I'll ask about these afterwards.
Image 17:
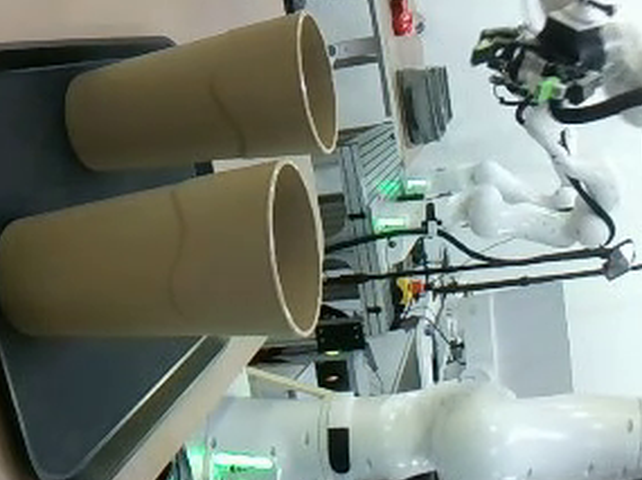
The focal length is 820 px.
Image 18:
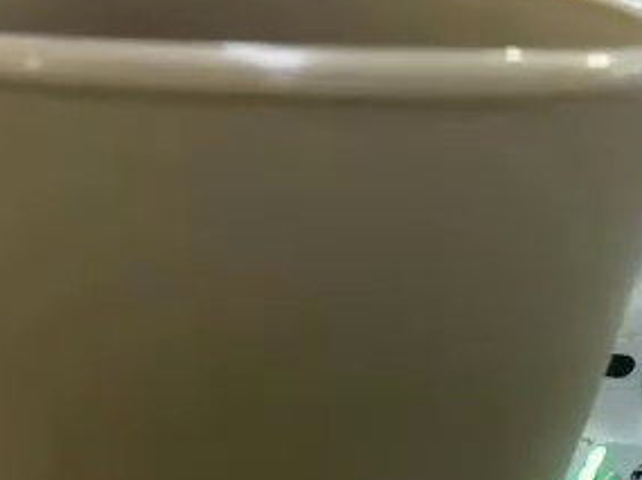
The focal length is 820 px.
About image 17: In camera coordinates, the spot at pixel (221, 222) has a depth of 14.4in.
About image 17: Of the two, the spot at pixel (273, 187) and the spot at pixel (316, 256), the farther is the spot at pixel (316, 256).
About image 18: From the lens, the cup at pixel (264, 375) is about 2.4in away.
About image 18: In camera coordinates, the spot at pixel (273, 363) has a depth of 2.4in.
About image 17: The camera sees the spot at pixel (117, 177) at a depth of 22.0in.
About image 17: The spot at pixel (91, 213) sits 15.7in from the camera.
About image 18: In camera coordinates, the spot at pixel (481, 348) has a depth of 2.5in.
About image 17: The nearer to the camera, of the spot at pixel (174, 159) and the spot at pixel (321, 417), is the spot at pixel (174, 159).
